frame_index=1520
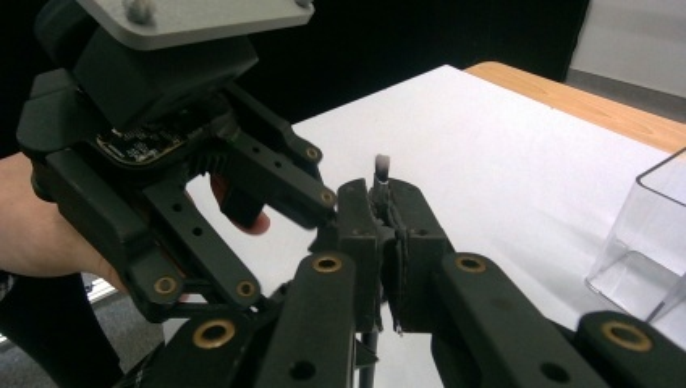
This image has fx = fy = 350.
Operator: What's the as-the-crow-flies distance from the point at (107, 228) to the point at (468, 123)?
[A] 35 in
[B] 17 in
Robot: [B] 17 in
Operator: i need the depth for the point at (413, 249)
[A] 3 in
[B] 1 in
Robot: [A] 3 in
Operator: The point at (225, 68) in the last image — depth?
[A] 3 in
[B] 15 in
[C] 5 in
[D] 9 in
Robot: [C] 5 in
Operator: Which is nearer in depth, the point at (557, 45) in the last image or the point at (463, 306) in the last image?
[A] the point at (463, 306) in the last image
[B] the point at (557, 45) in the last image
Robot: [A] the point at (463, 306) in the last image
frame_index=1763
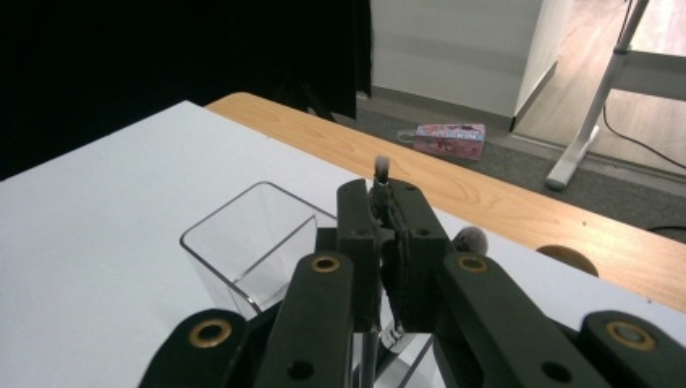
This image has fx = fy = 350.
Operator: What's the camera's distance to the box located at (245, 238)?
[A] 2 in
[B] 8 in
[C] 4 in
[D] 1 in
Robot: [B] 8 in
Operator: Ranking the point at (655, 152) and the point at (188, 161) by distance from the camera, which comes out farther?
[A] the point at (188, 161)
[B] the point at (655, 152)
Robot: [B] the point at (655, 152)
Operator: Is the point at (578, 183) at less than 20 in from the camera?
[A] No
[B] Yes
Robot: [A] No
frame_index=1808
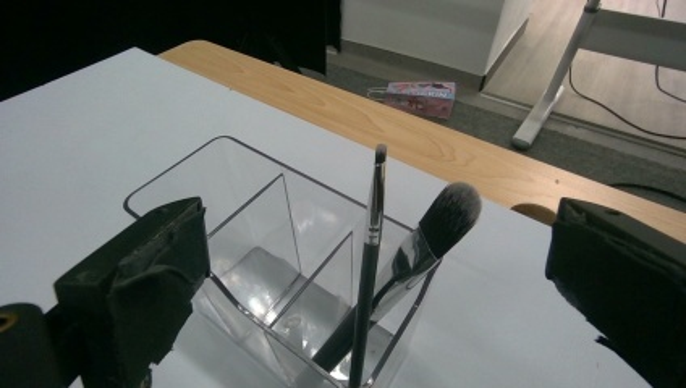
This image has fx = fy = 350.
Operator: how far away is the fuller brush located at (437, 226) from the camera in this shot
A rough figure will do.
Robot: 5 in
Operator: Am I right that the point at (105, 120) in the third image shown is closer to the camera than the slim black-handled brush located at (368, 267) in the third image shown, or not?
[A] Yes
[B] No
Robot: [B] No
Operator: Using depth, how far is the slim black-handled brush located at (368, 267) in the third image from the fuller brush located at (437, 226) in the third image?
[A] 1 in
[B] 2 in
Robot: [A] 1 in
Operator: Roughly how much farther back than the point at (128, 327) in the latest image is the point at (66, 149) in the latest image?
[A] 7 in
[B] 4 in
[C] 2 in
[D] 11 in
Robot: [D] 11 in
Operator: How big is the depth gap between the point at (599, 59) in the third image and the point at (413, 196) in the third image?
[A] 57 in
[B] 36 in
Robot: [A] 57 in
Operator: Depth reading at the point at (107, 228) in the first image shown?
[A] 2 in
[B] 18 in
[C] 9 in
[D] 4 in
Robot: [D] 4 in
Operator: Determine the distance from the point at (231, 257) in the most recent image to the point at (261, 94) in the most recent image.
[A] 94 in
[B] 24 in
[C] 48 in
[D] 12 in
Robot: [D] 12 in
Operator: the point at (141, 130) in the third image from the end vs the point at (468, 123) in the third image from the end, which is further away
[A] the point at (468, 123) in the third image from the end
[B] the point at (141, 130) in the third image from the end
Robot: [A] the point at (468, 123) in the third image from the end
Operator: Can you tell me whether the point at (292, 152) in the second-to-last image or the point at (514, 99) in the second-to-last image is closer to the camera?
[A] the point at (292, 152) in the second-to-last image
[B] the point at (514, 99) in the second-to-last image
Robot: [A] the point at (292, 152) in the second-to-last image
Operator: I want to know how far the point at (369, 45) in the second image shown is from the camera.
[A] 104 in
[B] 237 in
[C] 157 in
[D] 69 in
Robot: [D] 69 in
